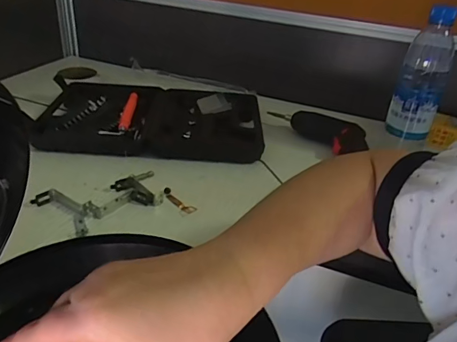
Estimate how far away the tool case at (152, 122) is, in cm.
65.4
